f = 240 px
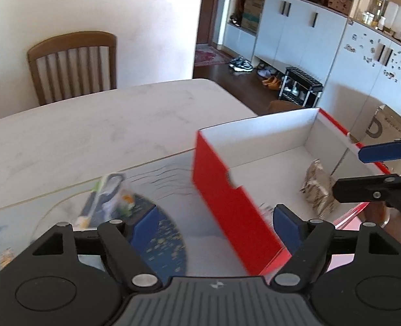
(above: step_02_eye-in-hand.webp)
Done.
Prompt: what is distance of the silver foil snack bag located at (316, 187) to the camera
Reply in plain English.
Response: Measured from the camera, the silver foil snack bag located at (316, 187) is 15.0 inches away.

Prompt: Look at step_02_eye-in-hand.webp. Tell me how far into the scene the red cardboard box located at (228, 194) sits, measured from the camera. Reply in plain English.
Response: The scene depth at the red cardboard box located at (228, 194) is 12.4 inches.

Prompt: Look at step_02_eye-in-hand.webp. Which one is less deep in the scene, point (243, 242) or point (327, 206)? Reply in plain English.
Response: Checking point (243, 242) against point (327, 206), the one with less depth is point (243, 242).

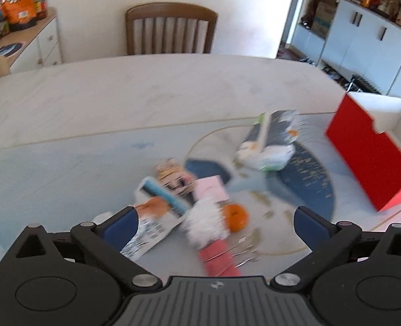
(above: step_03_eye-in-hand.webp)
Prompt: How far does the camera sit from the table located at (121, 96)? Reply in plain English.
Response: Looking through the camera, the table located at (121, 96) is about 18.5 inches away.

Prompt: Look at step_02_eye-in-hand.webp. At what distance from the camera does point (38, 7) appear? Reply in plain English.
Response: Judging by eye, point (38, 7) is 29.5 inches from the camera.

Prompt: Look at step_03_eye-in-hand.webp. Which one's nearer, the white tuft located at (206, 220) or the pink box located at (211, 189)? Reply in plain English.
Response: From the camera's viewpoint, the closer of the white tuft located at (206, 220) and the pink box located at (211, 189) is the white tuft.

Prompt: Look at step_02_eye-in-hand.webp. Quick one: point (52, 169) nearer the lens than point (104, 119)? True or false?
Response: true

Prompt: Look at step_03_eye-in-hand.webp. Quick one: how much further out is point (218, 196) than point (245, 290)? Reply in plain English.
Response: With point (245, 290) set to zero depth, point (218, 196) sits at 10.6 inches.

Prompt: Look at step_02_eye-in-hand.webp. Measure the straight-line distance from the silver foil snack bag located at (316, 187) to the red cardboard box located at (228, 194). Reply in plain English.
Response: The vector from the silver foil snack bag located at (316, 187) to the red cardboard box located at (228, 194) has a length of 6.9 inches.

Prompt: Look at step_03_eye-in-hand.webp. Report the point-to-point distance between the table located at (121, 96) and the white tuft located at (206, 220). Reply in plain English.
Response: The estimated distance from the white tuft located at (206, 220) to the table located at (121, 96) is 12.8 inches.

